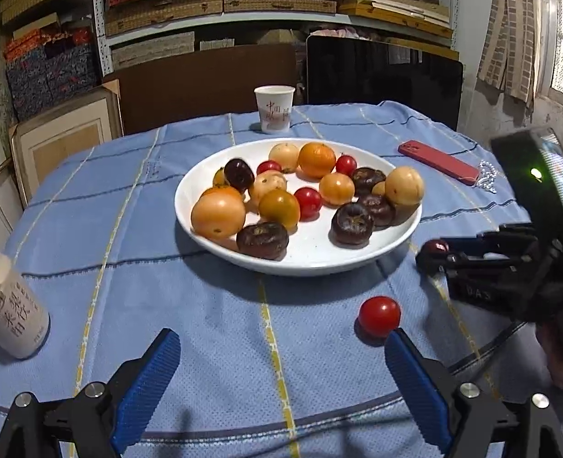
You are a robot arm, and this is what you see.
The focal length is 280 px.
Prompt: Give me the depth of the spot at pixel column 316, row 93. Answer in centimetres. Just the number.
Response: 120

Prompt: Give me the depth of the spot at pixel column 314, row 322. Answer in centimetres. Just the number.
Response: 20

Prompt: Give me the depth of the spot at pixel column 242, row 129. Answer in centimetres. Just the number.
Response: 53

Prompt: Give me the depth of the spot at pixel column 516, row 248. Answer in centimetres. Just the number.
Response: 17

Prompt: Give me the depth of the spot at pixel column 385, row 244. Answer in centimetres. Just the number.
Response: 24

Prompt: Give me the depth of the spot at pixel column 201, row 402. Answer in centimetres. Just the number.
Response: 15

